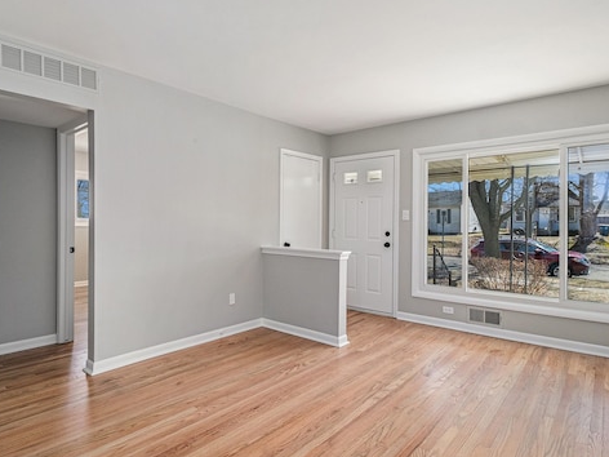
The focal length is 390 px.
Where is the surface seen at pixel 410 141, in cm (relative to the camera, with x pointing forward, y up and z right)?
(505, 110, 132)

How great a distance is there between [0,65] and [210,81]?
1622 mm

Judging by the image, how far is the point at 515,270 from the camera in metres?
4.50

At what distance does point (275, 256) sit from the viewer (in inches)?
179

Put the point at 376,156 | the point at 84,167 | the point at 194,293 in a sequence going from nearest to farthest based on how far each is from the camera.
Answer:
the point at 194,293 → the point at 376,156 → the point at 84,167

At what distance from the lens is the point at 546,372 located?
11.3 feet

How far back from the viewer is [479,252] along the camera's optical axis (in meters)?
4.71

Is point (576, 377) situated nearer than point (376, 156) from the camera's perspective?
Yes

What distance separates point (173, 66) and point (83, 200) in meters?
4.74

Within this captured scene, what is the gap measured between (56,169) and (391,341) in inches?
155

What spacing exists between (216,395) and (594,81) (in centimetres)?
424

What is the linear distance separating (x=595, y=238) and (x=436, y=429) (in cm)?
277

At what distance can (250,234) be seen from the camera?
4515 mm

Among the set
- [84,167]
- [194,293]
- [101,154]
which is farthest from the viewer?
[84,167]

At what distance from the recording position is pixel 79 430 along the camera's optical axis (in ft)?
7.25

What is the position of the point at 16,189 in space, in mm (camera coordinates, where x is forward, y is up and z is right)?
(3616, 390, -2859)

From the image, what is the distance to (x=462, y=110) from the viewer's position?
4.63 meters

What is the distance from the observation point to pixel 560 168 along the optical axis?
4.18 meters

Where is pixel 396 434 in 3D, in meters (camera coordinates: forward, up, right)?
(2.36, -1.21, 0.53)

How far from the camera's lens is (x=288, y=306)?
4.42 m

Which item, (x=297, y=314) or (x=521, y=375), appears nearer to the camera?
(x=521, y=375)

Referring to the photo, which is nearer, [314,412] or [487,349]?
[314,412]

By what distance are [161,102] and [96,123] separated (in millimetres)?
694
